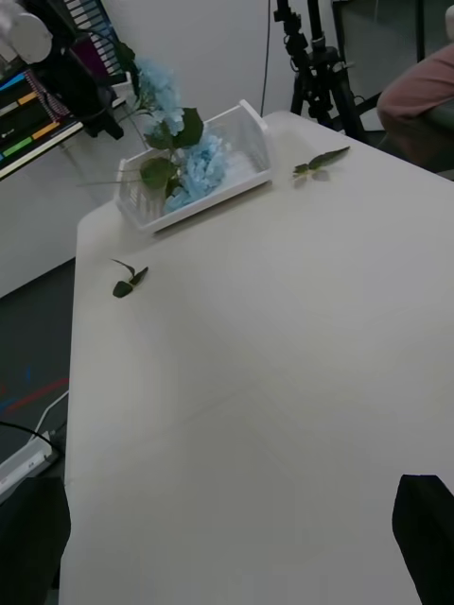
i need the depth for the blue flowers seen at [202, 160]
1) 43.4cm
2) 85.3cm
2
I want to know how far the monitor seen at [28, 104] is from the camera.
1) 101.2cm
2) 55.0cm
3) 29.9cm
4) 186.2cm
4
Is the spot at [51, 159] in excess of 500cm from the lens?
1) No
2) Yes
1
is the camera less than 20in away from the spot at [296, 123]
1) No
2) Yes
1
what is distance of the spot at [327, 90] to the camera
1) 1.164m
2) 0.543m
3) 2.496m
1
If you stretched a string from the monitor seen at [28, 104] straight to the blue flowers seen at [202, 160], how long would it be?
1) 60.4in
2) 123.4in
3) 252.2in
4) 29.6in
1
